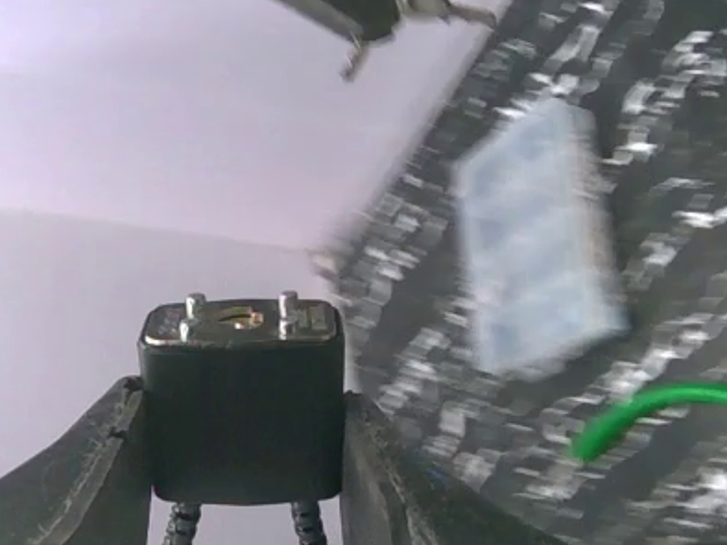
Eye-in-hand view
The width of the small black padlock at pixel (x=242, y=355) is three centimetres.
Along the camera's viewing axis, the small black padlock at pixel (x=242, y=355) is twelve centimetres out.
